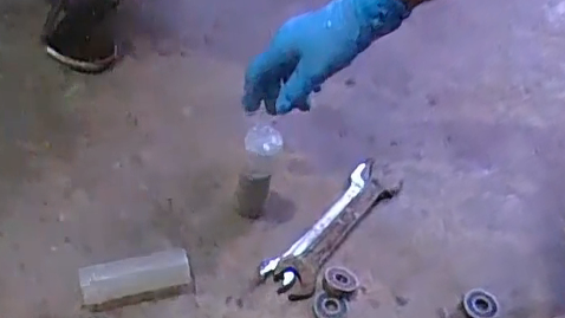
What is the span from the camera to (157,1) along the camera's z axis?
78.4cm

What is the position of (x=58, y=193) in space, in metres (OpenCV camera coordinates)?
(-0.230, 0.035, 0.647)

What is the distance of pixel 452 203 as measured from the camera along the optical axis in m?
0.71

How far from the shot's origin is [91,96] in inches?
28.51

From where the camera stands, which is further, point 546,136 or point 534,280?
point 546,136

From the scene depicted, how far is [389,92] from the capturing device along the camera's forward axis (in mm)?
796

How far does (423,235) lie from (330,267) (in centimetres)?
10.2

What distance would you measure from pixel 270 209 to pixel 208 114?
16.6 centimetres

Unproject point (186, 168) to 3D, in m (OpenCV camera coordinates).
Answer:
(-0.104, 0.010, 0.698)

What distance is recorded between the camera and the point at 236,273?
647 millimetres

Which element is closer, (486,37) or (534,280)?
(534,280)

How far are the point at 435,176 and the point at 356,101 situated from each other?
0.14 m

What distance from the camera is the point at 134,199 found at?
65.8cm

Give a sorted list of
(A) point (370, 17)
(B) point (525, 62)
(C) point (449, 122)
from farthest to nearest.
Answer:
1. (B) point (525, 62)
2. (C) point (449, 122)
3. (A) point (370, 17)

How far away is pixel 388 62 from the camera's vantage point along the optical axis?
82.2 cm

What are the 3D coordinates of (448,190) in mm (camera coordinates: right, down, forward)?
(166, 34, 715)

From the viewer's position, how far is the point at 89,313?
575mm

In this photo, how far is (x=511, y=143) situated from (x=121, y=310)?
456 mm

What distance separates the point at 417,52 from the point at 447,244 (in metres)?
0.26

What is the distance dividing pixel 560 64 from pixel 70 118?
58.1 cm

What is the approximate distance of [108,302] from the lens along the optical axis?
0.58 m

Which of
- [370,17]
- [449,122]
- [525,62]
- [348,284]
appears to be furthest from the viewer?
[525,62]

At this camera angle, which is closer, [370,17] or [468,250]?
[370,17]
